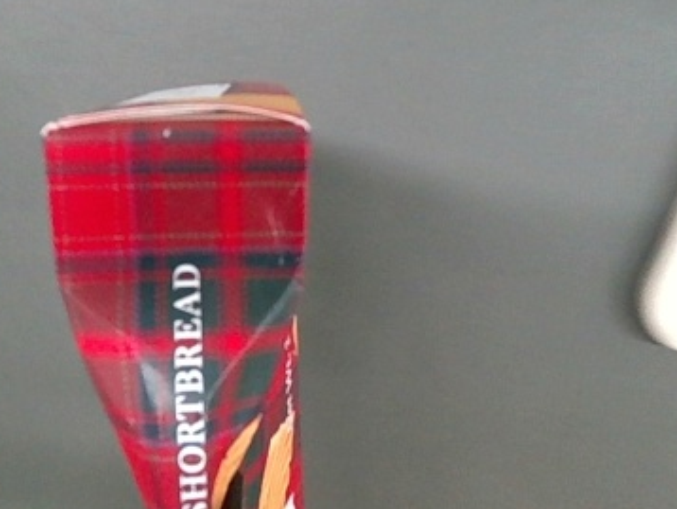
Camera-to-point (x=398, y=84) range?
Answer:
0.342 m
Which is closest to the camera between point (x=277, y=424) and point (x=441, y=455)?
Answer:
Point (x=277, y=424)
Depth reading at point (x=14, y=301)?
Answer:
0.339 m
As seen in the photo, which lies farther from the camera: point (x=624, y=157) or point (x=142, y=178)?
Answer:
Point (x=624, y=157)
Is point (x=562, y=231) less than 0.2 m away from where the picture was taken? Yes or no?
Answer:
No
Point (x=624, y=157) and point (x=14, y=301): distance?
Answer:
0.305 m
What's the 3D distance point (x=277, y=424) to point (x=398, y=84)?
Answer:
0.236 m
